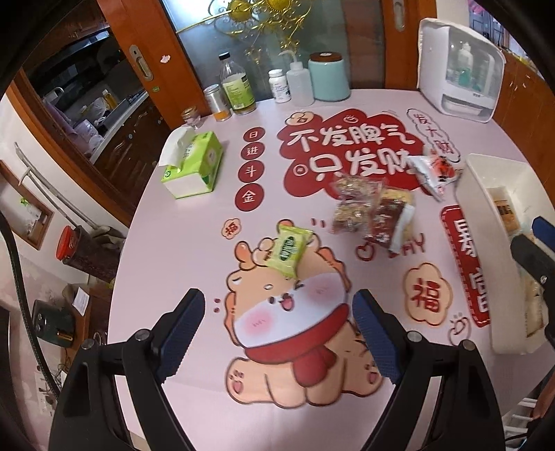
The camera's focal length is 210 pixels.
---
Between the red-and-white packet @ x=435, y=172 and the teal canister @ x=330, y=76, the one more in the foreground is the red-and-white packet.
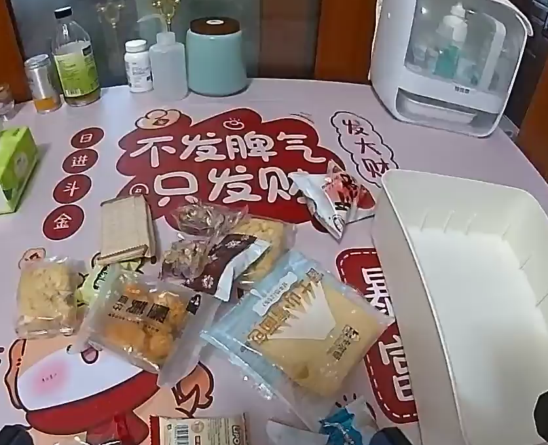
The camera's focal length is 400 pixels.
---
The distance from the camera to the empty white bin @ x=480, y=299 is 17.4in.
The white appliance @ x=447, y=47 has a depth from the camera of 25.2in.
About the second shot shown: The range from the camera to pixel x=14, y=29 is 24.3in.
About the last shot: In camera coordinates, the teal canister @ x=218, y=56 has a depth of 26.2in.
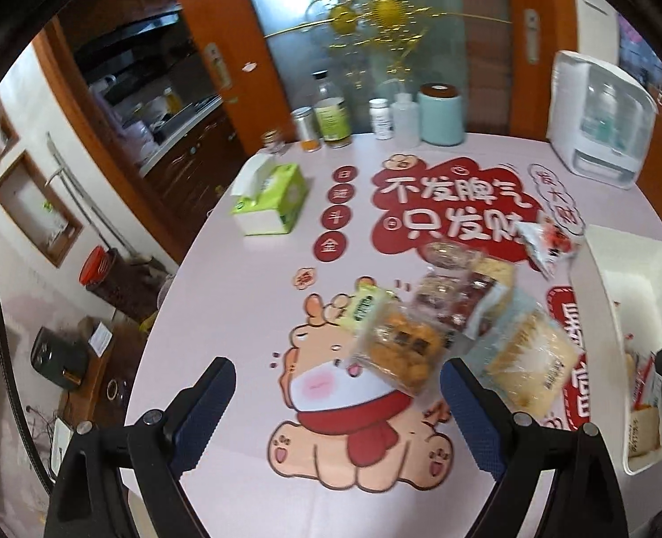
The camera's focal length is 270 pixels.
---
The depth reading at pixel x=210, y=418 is 3.2in.
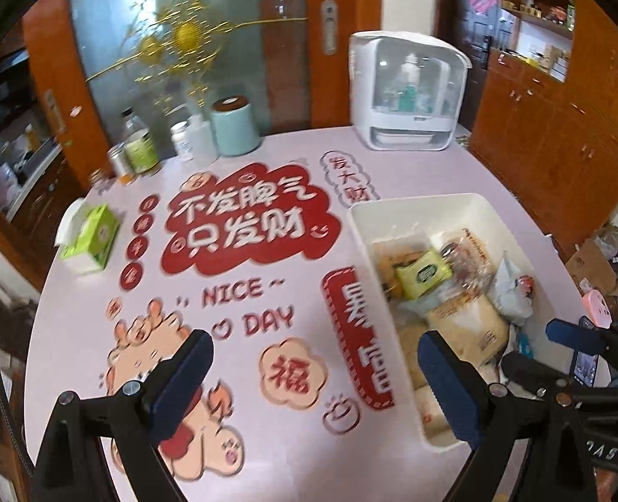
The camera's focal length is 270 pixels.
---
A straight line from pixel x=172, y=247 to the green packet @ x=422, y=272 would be 16.0in long.
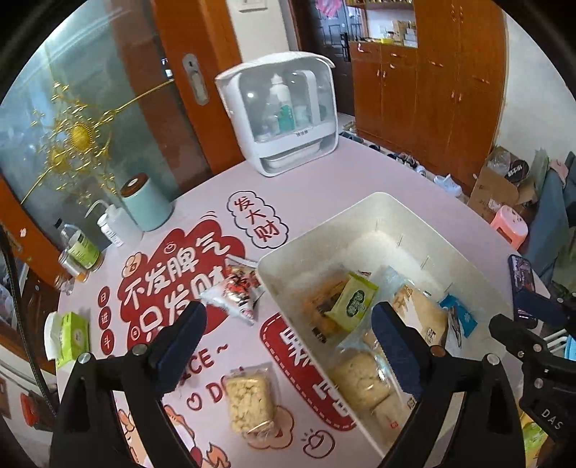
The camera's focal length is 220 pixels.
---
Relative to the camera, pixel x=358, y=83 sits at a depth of 63.4in.
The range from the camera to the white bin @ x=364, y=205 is 13.3in.
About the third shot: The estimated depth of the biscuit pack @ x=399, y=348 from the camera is 10.5in.
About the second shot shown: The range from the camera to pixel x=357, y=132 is 26.5in.
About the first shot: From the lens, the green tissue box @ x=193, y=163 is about 14.4in away.
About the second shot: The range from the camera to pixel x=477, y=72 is 25.5in.
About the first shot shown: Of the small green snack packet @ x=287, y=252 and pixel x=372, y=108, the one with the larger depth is pixel x=372, y=108.
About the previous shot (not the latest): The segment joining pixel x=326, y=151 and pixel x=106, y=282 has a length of 22.1in.
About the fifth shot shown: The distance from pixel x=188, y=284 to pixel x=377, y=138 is 85.1in.
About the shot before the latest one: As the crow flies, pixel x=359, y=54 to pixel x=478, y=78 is 101.8in.
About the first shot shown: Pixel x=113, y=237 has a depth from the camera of 44.8in.
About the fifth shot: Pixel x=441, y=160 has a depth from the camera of 55.5in.
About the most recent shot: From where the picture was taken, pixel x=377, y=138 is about 74.4in away.
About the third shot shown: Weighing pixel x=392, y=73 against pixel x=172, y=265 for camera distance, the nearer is pixel x=392, y=73.
